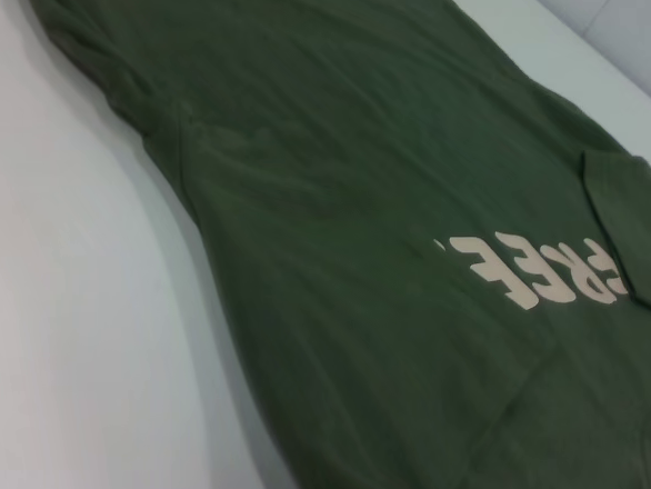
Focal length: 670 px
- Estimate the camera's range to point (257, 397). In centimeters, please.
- 23.5 centimetres
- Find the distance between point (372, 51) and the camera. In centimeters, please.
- 54.4 centimetres
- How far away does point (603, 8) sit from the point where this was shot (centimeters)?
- 99.7 centimetres
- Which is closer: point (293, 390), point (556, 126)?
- point (293, 390)
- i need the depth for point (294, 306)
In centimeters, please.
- 26.7 centimetres
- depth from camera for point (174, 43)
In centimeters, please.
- 39.9 centimetres
